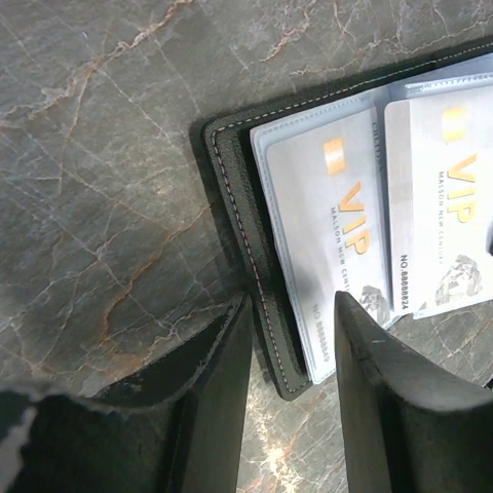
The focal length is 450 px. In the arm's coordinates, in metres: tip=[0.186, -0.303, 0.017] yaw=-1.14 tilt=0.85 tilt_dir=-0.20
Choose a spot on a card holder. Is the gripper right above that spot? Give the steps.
Card holder: at (237, 195)
Going straight down, the gripper lands at: (289, 302)
Gap right in the picture ≈ -0.016 m
Gap up in the picture ≈ 0.037 m
Picture right, in the arm's axes = (cos(yaw), sin(yaw)) = (cos(-1.14), sin(-1.14)) = (0.418, -0.909)
Picture up, in the arm's axes = (-sin(yaw), cos(yaw)) = (0.909, 0.418)
Move = gap right × picture right + gap up × picture up = -0.016 × (0.418, -0.909) + 0.037 × (0.909, 0.418) = (0.027, 0.030) m
Target = tip + move = (0.186, -0.303) + (0.027, 0.030) = (0.213, -0.273) m
Distance to move = √(0.027² + 0.030²) = 0.040 m
Lined up (within 0.02 m)? 0.040 ≥ 0.02, so no
